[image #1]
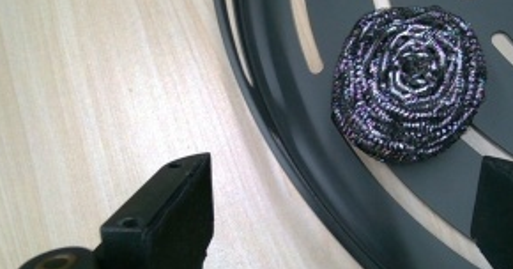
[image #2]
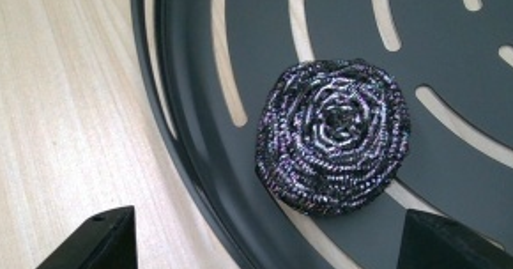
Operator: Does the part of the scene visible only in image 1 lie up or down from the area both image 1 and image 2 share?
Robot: Down.
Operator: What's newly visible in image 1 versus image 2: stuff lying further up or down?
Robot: Down.
